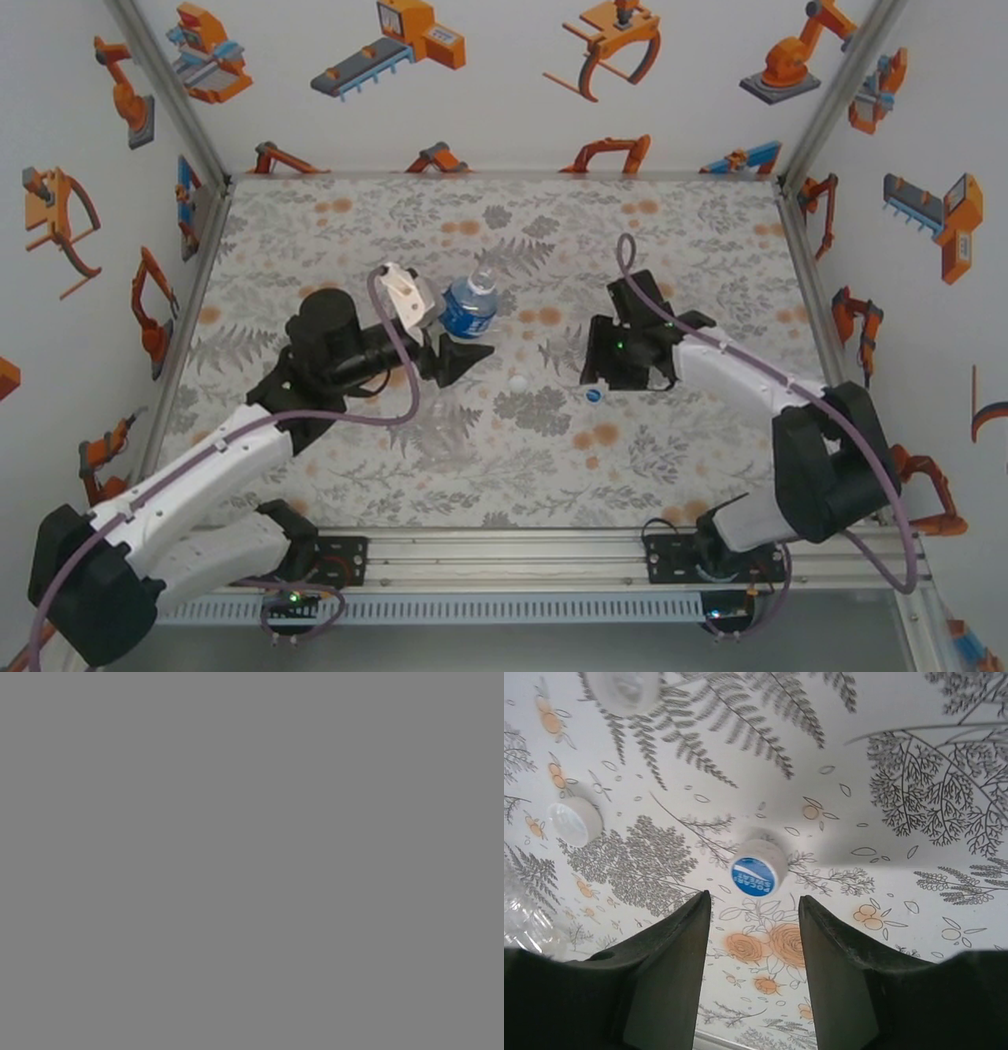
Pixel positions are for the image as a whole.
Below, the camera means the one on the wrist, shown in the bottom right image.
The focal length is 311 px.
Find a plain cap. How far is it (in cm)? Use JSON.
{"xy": [573, 822], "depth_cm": 19.8}
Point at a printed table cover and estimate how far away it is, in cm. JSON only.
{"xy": [914, 790], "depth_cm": 12.7}
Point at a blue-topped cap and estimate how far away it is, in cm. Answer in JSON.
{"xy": [757, 871], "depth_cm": 15.9}
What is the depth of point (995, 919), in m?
0.142
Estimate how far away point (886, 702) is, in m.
0.114
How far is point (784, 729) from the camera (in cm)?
13.3
